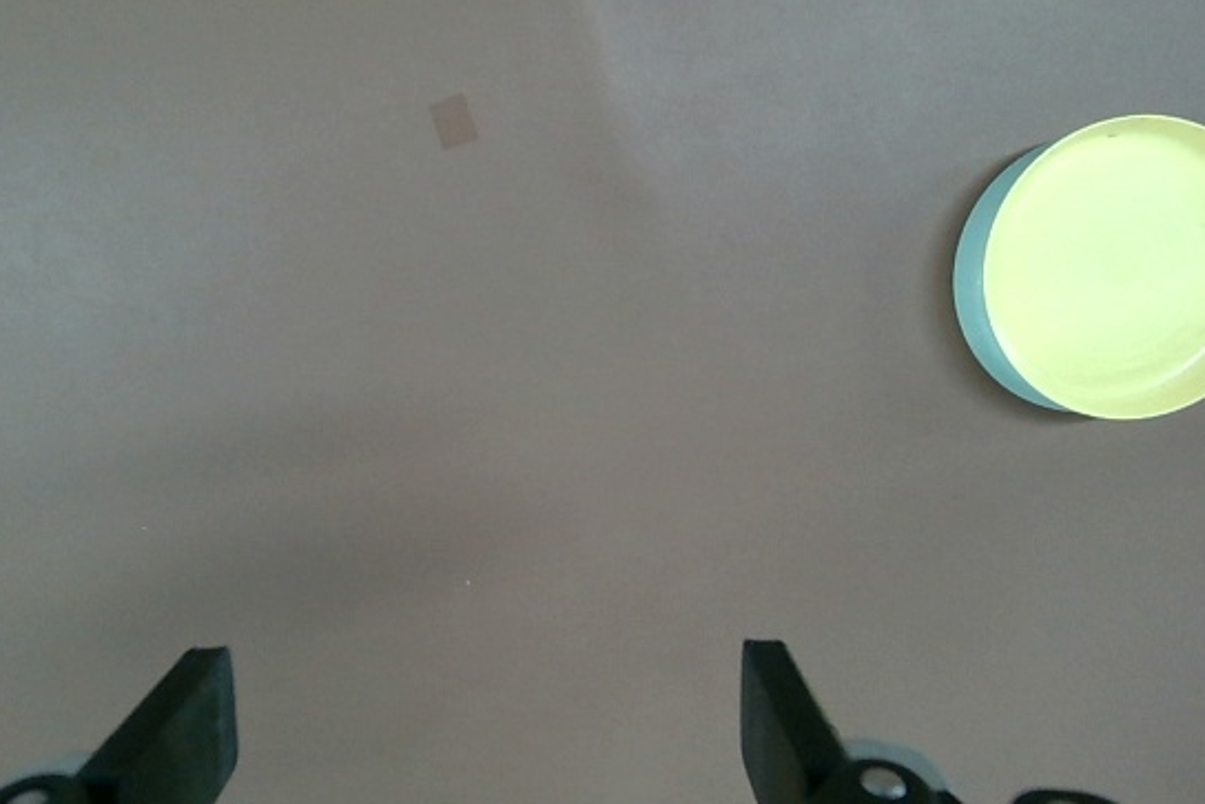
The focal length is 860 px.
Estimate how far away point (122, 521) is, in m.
0.58
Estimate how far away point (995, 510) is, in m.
0.57
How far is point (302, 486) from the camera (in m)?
0.57
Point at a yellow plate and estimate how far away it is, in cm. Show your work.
Pixel: (1117, 246)
Opposite edges: (1115, 120), (1115, 417)
Size in pixels = 417 - 120 = 297 px
Actual size: about 18.7 cm
Depth = focal length * actual size / size in pixels = 860 * 18.7 / 297 = 54.1 cm
